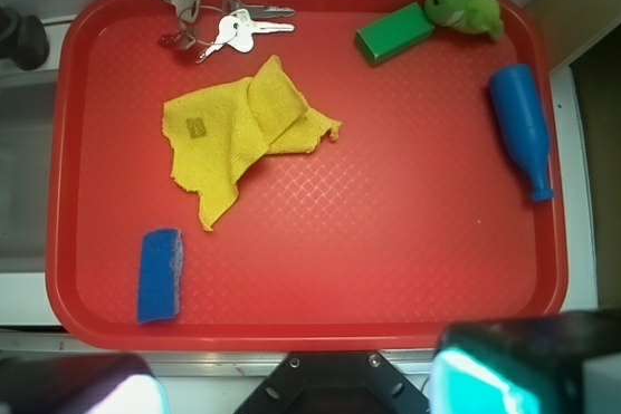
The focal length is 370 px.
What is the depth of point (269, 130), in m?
0.306
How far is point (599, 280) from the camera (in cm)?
32.0
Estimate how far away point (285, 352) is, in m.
0.286
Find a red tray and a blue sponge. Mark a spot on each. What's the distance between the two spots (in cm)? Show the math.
Red tray: at (410, 254), depth ≈ 31.1 cm
Blue sponge: at (161, 276), depth ≈ 29.4 cm
Difference across the image ≈ 20.5 cm
Depth difference = 31.1 − 29.4 = 1.7 cm
Distance = √(difference across the image² + depth difference²) = √(20.5² + 1.7²) = 20.6 cm
